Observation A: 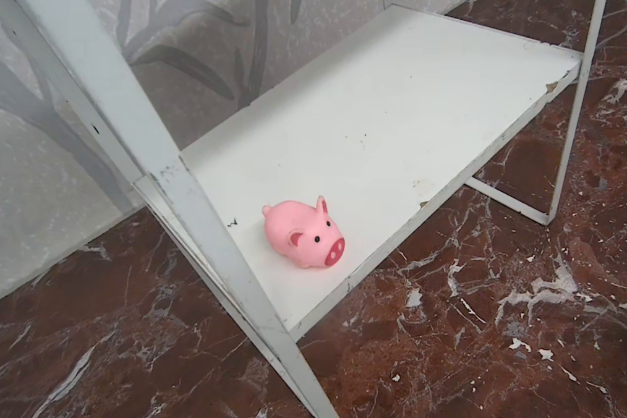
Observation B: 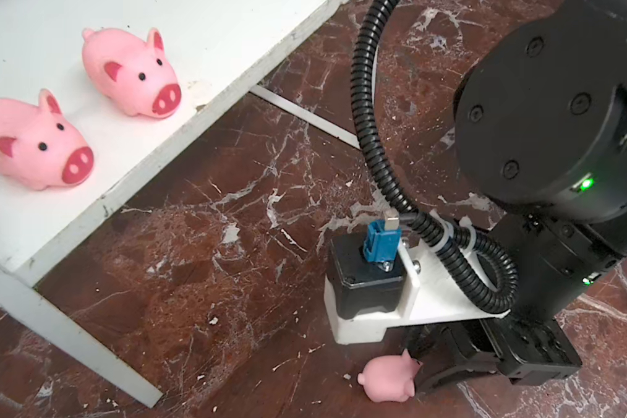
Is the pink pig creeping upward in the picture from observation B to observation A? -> no
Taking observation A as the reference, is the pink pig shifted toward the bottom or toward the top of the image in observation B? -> toward the top
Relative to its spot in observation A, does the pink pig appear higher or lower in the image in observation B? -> higher
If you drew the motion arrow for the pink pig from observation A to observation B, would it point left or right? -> left
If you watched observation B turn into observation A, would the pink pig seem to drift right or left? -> right
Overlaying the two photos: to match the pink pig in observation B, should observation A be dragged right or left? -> left
